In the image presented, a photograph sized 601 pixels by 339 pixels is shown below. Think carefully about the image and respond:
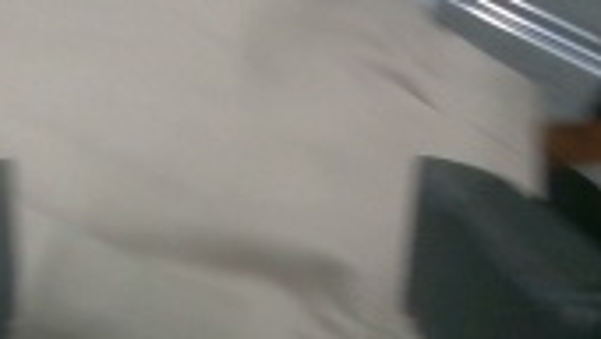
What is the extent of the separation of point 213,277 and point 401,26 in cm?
9.7

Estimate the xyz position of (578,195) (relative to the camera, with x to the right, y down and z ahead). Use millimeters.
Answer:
(105, 10, 329)

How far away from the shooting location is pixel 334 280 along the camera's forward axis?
0.174m

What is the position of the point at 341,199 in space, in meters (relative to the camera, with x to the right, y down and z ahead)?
(0.008, 0.007, 0.186)

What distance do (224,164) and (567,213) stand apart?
7.12 inches

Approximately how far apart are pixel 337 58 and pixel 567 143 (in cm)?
23.6

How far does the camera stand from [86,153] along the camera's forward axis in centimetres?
16.4

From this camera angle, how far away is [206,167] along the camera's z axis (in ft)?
0.575

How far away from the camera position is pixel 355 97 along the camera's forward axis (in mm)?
204

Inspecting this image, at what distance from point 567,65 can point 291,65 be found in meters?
1.180

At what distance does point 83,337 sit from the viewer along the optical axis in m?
0.144

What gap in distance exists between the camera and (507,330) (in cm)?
8.2

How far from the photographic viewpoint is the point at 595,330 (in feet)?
0.236

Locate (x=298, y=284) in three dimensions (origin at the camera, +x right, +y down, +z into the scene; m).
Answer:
(-0.001, 0.025, 0.171)

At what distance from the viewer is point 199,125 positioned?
0.590 feet

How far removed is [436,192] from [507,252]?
0.054 feet

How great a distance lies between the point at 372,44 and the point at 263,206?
0.063m

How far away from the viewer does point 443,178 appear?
10.0 cm
